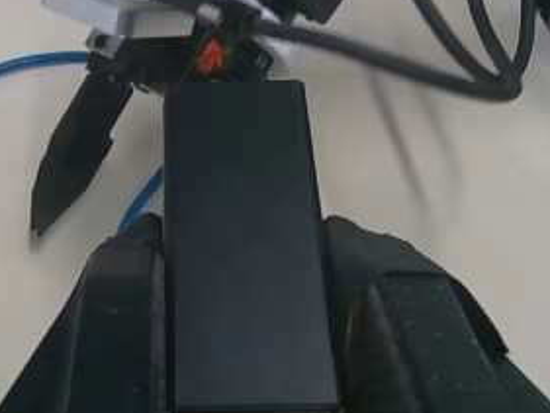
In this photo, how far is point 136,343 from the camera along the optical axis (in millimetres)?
68

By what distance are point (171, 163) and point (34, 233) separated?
240 millimetres

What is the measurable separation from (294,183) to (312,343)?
0.83 inches

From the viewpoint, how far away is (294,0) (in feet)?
0.950

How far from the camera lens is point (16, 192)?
1.094ft

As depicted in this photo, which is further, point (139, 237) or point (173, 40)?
point (173, 40)

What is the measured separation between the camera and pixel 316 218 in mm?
89

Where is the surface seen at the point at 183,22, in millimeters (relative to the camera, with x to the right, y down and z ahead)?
(-31, -61, 254)

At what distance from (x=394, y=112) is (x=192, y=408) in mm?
307

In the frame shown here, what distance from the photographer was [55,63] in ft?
1.295

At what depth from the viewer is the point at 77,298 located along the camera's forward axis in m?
0.074

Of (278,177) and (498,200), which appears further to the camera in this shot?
(498,200)

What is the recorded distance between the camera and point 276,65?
284 mm

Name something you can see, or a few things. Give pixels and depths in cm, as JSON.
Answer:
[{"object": "small flat matte-black box", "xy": [243, 275], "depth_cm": 8.3}]

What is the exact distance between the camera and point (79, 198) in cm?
33.1

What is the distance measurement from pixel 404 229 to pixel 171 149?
236mm

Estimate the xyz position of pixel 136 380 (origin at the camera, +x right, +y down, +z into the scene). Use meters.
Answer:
(-0.012, 0.015, 0.064)
